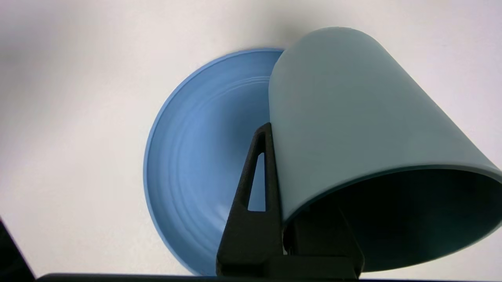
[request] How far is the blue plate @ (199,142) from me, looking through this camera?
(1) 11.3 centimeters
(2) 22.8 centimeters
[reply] 2
